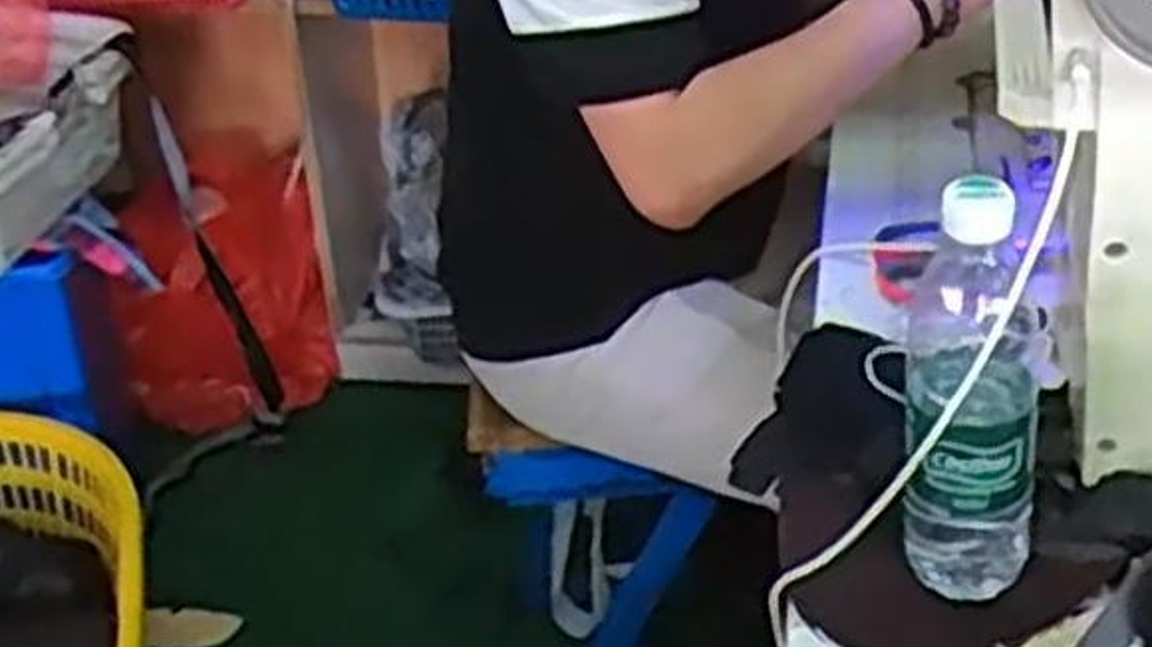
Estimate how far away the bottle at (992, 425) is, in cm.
70.9
